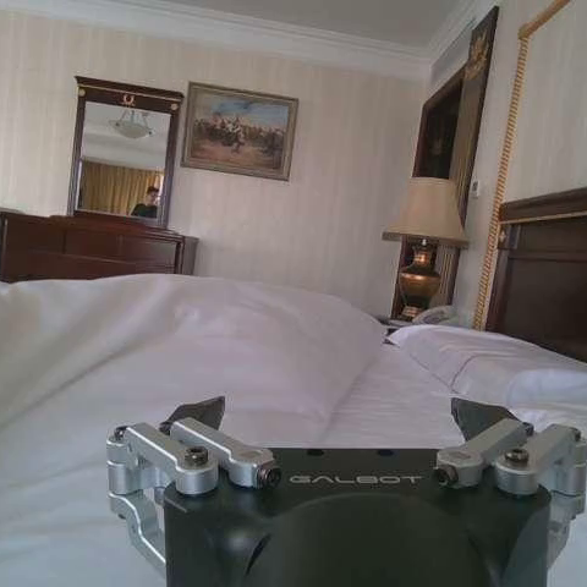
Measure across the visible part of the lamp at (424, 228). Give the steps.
True span ≈ 58.2 cm
Opposite edges: (417, 177), (435, 293)
Span in the image = sqrt((435 - 417)^2 + (293 - 177)^2) = 117 px
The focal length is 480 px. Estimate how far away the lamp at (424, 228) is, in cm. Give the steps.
Distance = focal length * true span / span in the image = 480 * 58.2 / 117 = 238.8 cm
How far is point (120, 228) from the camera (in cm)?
305.9
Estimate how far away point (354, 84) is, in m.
3.539
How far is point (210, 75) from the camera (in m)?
3.444
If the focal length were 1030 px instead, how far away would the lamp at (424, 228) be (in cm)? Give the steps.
Distance = focal length * true span / span in the image = 1030 * 58.2 / 117 = 512.4 cm
